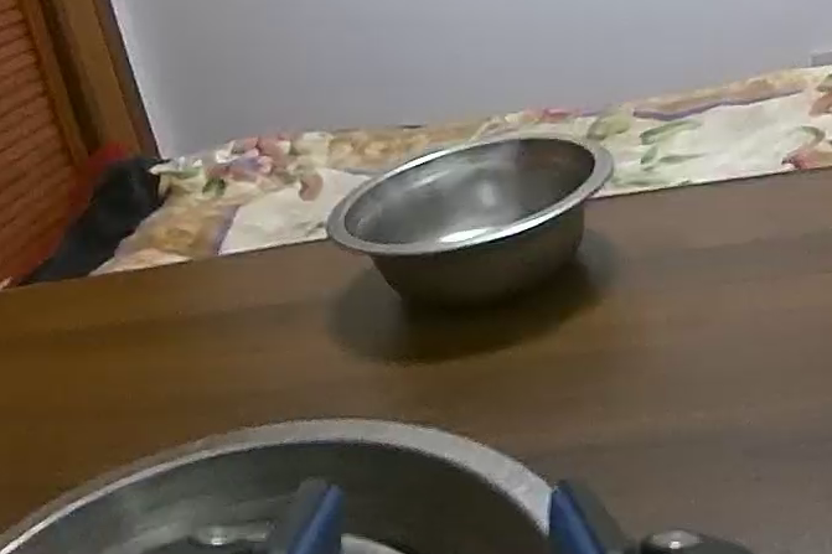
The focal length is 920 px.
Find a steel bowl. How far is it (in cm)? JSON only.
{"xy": [510, 191], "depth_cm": 44.6}
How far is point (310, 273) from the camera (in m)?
0.476
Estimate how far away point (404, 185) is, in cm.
44.9
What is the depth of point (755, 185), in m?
0.436
